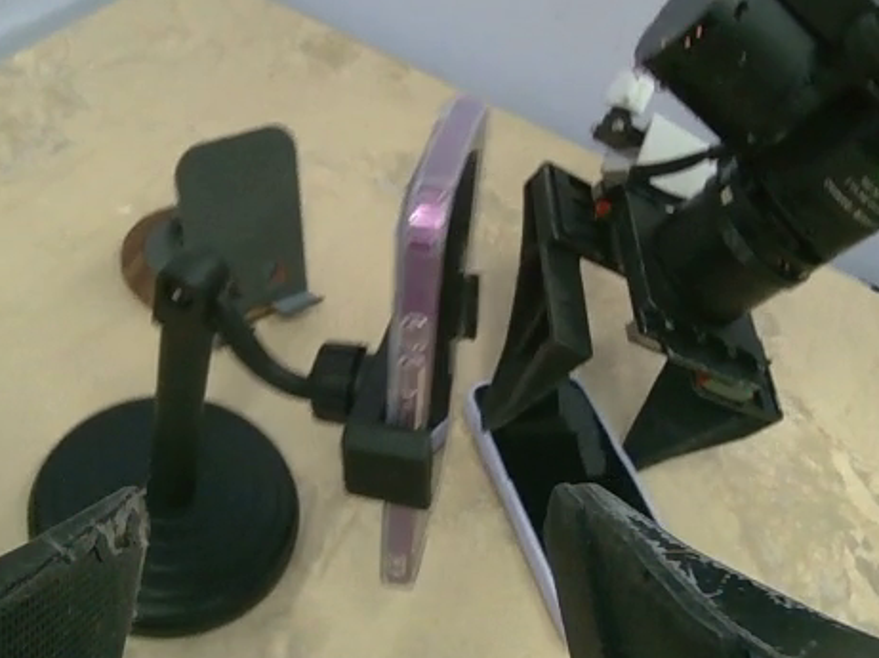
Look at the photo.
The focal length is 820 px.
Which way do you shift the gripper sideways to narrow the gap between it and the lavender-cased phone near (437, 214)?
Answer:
right
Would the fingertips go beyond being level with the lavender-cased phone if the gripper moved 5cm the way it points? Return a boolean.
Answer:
false
